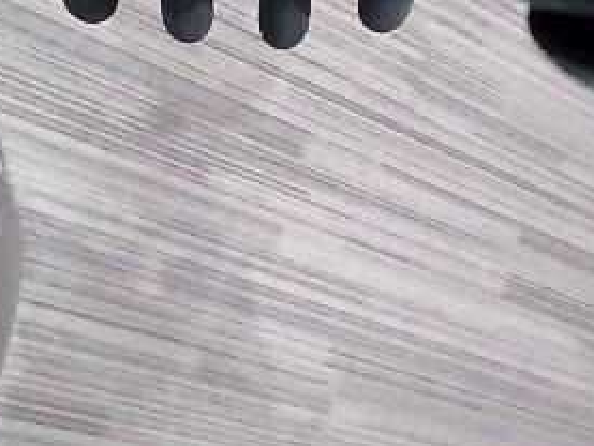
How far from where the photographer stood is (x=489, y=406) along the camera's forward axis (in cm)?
78.3

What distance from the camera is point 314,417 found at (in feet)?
2.252

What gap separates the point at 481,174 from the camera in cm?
78.8

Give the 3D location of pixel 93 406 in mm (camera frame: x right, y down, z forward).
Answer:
(-184, 164, 589)

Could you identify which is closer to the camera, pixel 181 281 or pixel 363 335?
pixel 181 281

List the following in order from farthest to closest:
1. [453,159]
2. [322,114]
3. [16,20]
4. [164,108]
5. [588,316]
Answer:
[588,316] → [453,159] → [322,114] → [164,108] → [16,20]

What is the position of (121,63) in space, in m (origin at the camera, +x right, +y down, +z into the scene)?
(-0.165, -0.151, 0.597)

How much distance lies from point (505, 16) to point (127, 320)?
580mm

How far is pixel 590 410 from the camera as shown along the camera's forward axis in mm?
850

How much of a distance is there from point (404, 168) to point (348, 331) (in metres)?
0.192

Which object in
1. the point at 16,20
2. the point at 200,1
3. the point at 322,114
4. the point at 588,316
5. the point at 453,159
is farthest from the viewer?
the point at 588,316

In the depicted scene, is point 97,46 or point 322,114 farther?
point 322,114

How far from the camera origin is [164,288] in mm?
619

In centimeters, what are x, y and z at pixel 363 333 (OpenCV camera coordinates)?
(7.1, 11.7, 71.4)

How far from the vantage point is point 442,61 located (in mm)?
767

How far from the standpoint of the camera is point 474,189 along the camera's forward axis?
0.784 m

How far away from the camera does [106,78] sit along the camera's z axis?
23.24 inches

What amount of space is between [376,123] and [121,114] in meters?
0.284

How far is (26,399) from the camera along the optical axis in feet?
1.848

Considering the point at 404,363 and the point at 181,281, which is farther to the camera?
the point at 404,363

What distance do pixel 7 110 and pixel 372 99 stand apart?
38.0 cm

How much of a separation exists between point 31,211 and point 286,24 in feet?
1.507

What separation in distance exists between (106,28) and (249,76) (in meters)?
0.150
